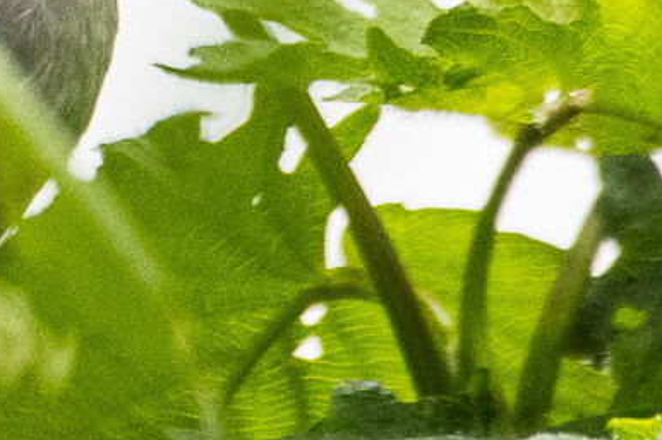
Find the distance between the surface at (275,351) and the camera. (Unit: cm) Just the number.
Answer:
30.5
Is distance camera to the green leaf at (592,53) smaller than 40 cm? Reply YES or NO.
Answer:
YES
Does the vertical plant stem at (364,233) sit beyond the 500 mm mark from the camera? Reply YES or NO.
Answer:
NO
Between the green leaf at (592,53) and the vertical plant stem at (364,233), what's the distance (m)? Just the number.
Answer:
0.033
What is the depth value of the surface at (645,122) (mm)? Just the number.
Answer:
296
